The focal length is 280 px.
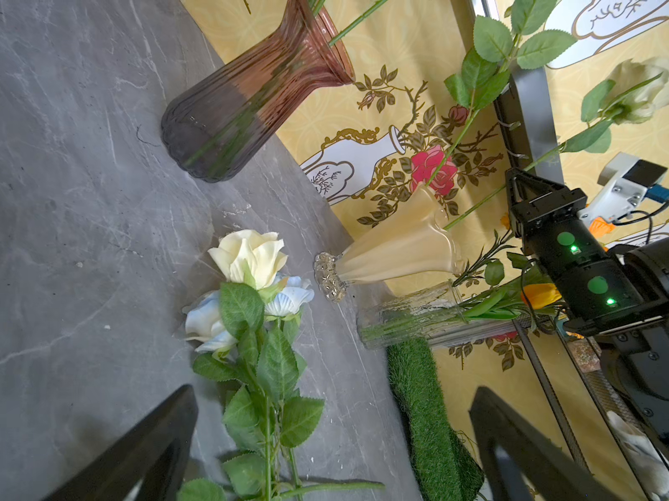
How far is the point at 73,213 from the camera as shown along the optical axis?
0.222 meters

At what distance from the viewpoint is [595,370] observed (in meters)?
0.642

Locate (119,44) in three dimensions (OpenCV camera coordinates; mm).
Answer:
(-250, -225, 315)

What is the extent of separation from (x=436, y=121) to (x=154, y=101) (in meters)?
0.488

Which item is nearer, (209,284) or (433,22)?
(209,284)

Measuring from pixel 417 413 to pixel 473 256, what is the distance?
1.333ft

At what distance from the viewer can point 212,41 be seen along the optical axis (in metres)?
0.500

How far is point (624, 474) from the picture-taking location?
584 millimetres

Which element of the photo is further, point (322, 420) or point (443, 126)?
point (443, 126)

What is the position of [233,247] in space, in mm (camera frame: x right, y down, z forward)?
(-100, -3, 275)

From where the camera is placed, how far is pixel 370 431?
472 mm

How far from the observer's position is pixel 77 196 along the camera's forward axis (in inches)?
8.98

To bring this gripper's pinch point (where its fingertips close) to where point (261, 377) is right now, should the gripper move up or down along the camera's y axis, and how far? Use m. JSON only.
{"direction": "down", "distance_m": 0.059}

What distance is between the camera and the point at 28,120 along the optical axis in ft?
0.710

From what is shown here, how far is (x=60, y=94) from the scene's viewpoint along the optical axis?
24.3 centimetres

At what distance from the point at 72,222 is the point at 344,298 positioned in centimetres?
42.6

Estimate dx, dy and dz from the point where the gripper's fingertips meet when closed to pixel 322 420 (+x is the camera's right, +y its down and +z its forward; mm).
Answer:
(-15, 167, 288)

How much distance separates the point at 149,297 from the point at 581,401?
3.012 ft

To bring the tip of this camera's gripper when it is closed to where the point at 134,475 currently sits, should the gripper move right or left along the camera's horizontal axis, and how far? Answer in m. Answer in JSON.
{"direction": "left", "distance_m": 0.050}

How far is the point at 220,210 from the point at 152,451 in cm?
31.5

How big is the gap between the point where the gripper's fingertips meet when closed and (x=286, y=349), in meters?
0.183

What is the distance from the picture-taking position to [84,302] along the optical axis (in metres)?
0.208

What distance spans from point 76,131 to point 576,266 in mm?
505

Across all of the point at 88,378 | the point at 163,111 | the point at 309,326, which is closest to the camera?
the point at 88,378

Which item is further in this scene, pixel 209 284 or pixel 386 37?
pixel 386 37

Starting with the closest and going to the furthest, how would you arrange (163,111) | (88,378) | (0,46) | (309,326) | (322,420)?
(88,378), (0,46), (163,111), (322,420), (309,326)

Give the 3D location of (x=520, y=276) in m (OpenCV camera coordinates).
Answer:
(0.320, 0.041, 0.489)
